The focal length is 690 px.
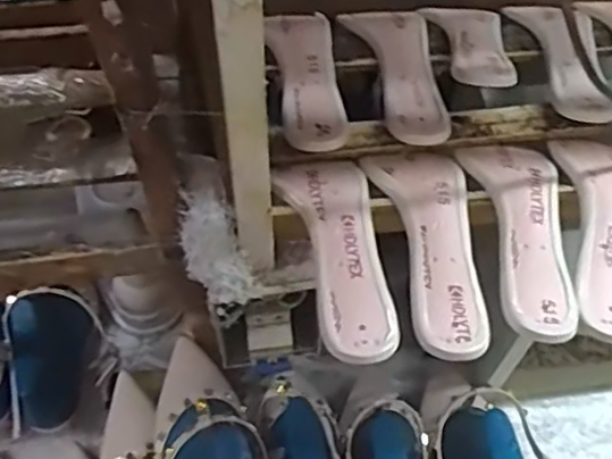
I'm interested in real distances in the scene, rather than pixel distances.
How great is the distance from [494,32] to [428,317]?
0.29 meters

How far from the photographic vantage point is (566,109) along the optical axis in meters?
0.55

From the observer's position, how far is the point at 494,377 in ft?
2.31

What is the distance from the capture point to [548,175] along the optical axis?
1.743ft

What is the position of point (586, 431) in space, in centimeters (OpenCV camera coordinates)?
(31.5, 22.6, 75.9)

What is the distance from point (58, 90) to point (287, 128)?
0.22 m

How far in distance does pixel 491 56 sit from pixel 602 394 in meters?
0.43

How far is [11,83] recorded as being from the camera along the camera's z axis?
0.63 meters

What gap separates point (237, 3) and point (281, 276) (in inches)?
9.62

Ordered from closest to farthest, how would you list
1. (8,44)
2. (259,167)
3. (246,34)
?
(246,34) < (259,167) < (8,44)

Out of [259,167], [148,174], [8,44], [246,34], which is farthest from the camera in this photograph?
[8,44]

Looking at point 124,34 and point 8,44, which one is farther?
point 8,44

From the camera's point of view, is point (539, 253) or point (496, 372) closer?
point (539, 253)

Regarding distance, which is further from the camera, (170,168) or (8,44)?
(8,44)

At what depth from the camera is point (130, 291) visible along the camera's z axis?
76.3cm

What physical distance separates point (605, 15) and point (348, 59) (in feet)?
0.83

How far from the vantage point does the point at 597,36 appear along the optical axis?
2.070 feet

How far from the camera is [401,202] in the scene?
1.691 ft

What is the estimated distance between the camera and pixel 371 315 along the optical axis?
457 millimetres

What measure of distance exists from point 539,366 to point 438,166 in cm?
35.9

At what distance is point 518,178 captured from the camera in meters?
0.53

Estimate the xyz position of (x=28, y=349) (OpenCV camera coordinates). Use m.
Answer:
(-0.277, 0.120, 0.704)

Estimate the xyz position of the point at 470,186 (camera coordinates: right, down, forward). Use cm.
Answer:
(12.9, -3.3, 53.3)
